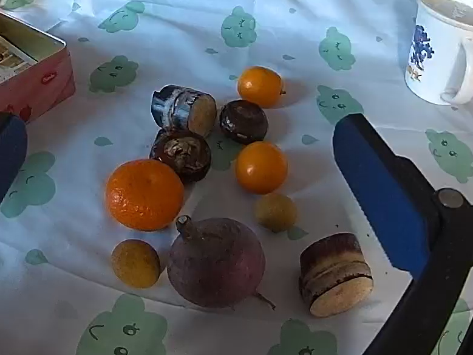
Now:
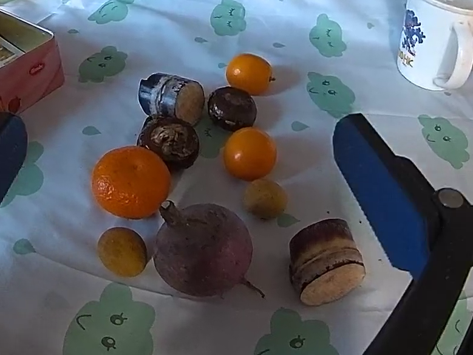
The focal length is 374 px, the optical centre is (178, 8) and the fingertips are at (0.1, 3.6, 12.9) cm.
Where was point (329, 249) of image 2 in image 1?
[339, 263]
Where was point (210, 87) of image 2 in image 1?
[223, 100]
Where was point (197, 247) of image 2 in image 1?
[212, 261]
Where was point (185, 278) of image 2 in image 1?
[198, 290]
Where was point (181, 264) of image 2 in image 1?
[195, 276]
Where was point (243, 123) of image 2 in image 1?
[254, 137]
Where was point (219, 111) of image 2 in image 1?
[231, 124]
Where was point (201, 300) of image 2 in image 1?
[213, 311]
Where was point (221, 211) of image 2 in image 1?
[235, 225]
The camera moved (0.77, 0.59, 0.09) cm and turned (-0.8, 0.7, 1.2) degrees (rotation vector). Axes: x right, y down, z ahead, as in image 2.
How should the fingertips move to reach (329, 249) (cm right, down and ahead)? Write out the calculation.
Same point in image 1: (339, 263)
Lens distortion: too large to triangulate
Depth by eye: about 14.4 cm
Right of the camera: about 7.3 cm
Down from the camera: about 11.8 cm
From the fingertips = (right, down, depth) - fingertips = (7.3, 11.8, 14.4) - (0.1, 3.6, 12.9) = (7.2, 8.2, 1.5) cm
Would the fingertips close on that exact spot? no
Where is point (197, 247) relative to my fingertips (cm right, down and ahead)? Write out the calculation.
Same point in image 1: (212, 261)
Lens distortion: too large to triangulate
Depth by eye: about 14.3 cm
Right of the camera: about 0.8 cm
Down from the camera: about 10.7 cm
From the fingertips = (right, down, depth) - fingertips = (0.8, 10.7, 14.3) - (0.1, 3.6, 12.9) = (0.7, 7.1, 1.4) cm
Would the fingertips close on that exact spot? no
